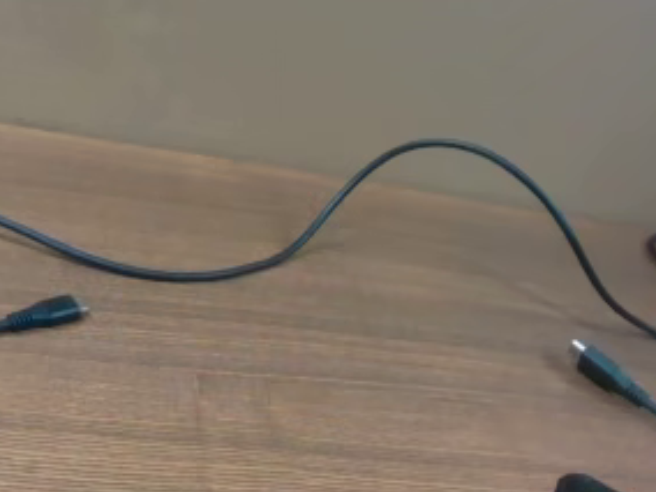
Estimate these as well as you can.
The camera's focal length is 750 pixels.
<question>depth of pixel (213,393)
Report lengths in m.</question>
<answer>Looks like 0.373 metres.</answer>
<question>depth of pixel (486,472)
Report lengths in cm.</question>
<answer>38.9 centimetres.</answer>
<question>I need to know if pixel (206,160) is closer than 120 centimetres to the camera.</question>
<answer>Yes.</answer>
